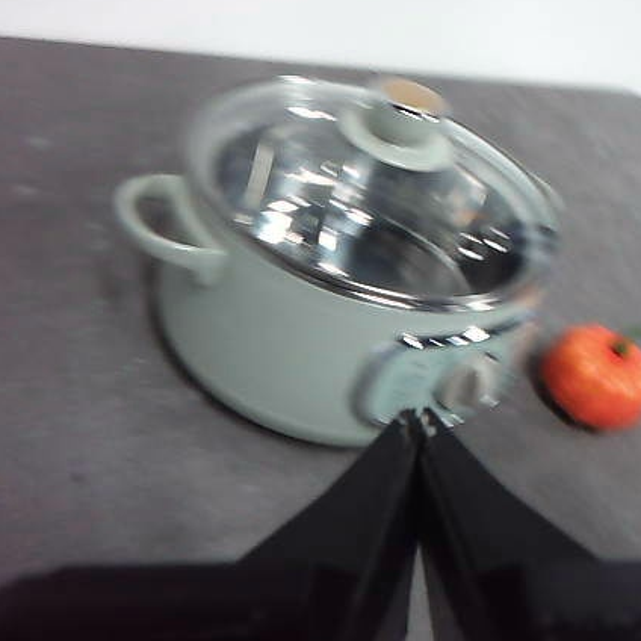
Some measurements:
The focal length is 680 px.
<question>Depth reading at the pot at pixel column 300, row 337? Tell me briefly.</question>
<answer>The pot sits about 0.359 metres away.</answer>
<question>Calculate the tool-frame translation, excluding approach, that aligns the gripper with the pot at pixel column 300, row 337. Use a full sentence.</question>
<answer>It's 0.061 metres to the left and 0.076 metres down in the gripper's frame.</answer>
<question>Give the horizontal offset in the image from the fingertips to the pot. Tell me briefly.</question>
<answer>Maybe 0.061 metres to the left.</answer>
